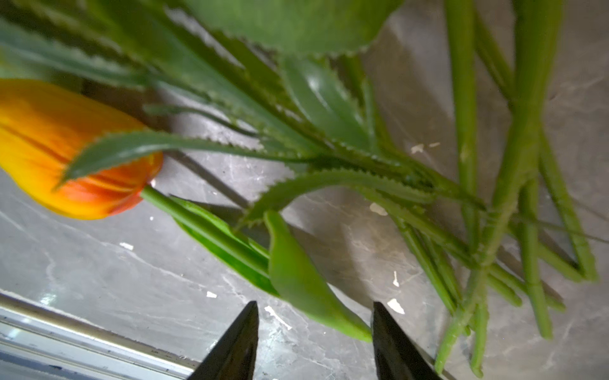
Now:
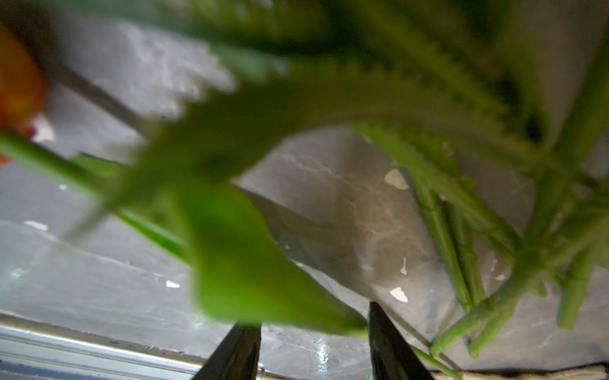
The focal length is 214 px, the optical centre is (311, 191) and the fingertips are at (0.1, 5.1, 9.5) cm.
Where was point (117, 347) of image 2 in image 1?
[156, 356]
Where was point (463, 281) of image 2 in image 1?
[445, 291]
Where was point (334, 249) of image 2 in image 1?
[337, 263]
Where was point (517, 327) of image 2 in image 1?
[514, 344]
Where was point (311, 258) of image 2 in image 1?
[320, 271]
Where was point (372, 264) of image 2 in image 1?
[369, 277]
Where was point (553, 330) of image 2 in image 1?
[551, 348]
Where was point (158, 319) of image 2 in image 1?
[195, 327]
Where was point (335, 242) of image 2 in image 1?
[337, 257]
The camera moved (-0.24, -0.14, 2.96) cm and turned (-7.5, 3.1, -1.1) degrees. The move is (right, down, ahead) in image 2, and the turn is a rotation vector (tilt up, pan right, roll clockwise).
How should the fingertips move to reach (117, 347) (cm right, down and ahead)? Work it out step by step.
Match in image 1: (156, 356)
Lens distortion: small
Without the rotation = (156, 356) rotated by (7.5, -3.1, 1.1) degrees = (149, 318)
Parallax in x = 149 - 117 = 32 px
Pixels from centre = 149 - 311 = -162 px
Depth = (focal length * move right - pixels from centre * move ahead) / parallax = (214 * (-0.24) - (-162) * 2.96) / 32 = (-51.36 - (-479.52)) / 32 = 428.16 / 32 = 13.4 cm
Right of the camera ≈ -12.2 cm
Down from the camera ≈ 9.2 cm
Offset = (right, down, depth) - fingertips = (-12.2, 9.2, 13.4) - (0.1, 5.1, 9.5) = (-12.3, 4.1, 3.9) cm
Between the fingers? no
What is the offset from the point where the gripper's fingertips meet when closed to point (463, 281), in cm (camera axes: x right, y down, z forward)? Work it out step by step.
Match in image 1: (445, 291)
Lens distortion: small
Without the rotation = (445, 291) rotated by (7.5, -3.1, 1.1) degrees = (422, 258)
Parallax in x = 422 - 463 = -41 px
Pixels from centre = 422 - 311 = 111 px
Depth = (focal length * move right - pixels from centre * move ahead) / parallax = (214 * (-0.24) - 111 * 2.96) / (-41) = (-51.36 - 328.56) / (-41) = -379.92 / (-41) = 9.3 cm
Right of the camera ≈ 6.6 cm
Down from the camera ≈ 3.7 cm
Offset = (right, down, depth) - fingertips = (6.6, 3.7, 9.3) - (0.1, 5.1, 9.5) = (6.5, -1.4, -0.2) cm
Between the fingers? no
